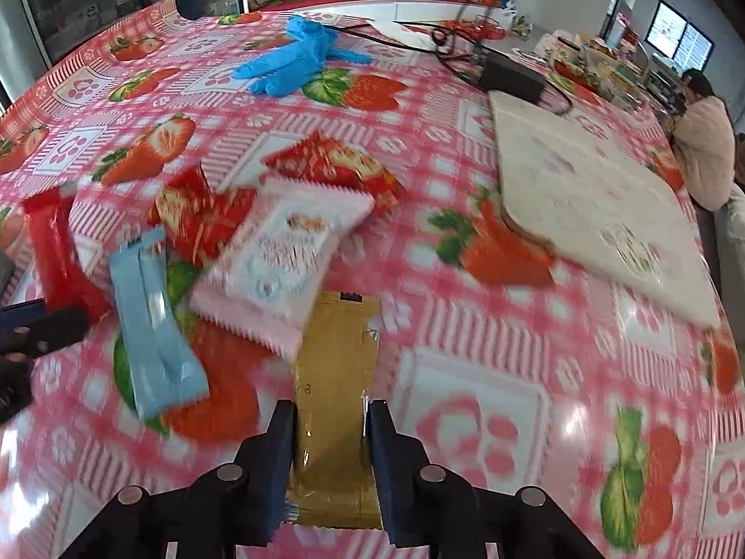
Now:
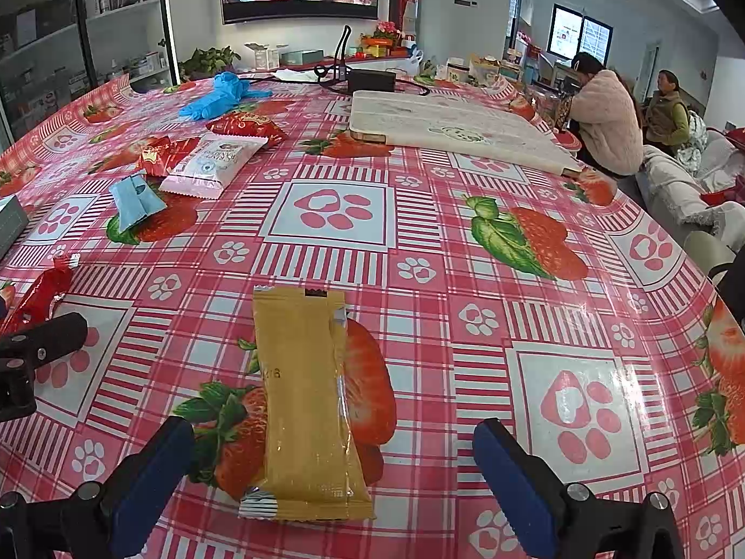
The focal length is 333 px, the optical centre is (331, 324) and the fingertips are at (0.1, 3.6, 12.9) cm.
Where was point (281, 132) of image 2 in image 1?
[396, 186]
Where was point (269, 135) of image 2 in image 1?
[376, 193]
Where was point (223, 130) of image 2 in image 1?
[298, 173]
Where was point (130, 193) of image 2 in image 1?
[139, 314]
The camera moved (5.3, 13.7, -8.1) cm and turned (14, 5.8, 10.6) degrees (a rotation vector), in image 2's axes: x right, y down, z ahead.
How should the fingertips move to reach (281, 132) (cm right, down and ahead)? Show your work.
In image 1: (396, 186)
Lens distortion: too large to triangulate
Depth by eye ≈ 25.6 cm
Right of the camera ≈ -4.4 cm
Down from the camera ≈ -16.9 cm
From the fingertips = (right, down, depth) - fingertips = (-4.4, -16.9, 25.6) - (0.1, 3.6, 12.9) = (-4.5, -20.5, 12.7) cm
Would the fingertips close on that exact spot? no
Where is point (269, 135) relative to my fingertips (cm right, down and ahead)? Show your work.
In image 1: (376, 193)
Lens distortion: too large to triangulate
Depth by eye ≈ 24.5 cm
Right of the camera ≈ -5.2 cm
Down from the camera ≈ -16.0 cm
From the fingertips = (right, down, depth) - fingertips = (-5.2, -16.0, 24.5) - (0.1, 3.6, 12.9) = (-5.3, -19.6, 11.6) cm
Would the fingertips close on that exact spot? no
